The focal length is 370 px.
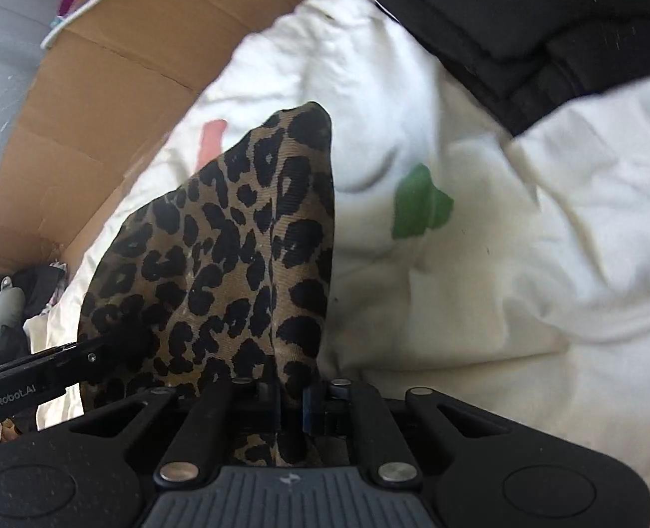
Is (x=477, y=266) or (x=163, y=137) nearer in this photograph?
(x=477, y=266)

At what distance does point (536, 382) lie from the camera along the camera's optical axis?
5.74 inches

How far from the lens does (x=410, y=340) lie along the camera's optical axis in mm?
178

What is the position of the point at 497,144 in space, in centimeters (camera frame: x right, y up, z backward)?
(8.9, 6.1, -17.0)

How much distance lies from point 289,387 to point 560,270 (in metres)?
0.126

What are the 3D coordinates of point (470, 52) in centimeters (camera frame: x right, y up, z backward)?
(9.0, 12.7, -18.6)

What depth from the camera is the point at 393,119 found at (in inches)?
8.65

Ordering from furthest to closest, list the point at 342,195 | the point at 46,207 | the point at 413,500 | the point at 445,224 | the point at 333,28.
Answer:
the point at 46,207 → the point at 333,28 → the point at 342,195 → the point at 445,224 → the point at 413,500

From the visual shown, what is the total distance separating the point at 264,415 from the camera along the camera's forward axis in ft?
0.293

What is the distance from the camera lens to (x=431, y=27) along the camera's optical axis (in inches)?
8.14

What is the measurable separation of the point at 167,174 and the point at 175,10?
199mm

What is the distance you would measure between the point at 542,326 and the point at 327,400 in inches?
4.31

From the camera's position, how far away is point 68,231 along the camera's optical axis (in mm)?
647

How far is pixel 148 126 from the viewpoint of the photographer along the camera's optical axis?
473mm

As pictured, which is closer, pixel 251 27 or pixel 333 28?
pixel 333 28

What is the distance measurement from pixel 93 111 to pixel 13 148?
17.9cm

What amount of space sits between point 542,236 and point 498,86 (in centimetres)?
9.0

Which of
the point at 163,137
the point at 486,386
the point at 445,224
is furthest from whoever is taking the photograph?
the point at 163,137

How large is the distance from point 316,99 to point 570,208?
20.5cm

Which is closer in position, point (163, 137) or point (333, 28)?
point (333, 28)

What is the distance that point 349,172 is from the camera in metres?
0.242

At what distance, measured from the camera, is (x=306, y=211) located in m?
0.108

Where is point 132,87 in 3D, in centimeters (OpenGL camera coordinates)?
(-24.8, 23.7, -40.4)
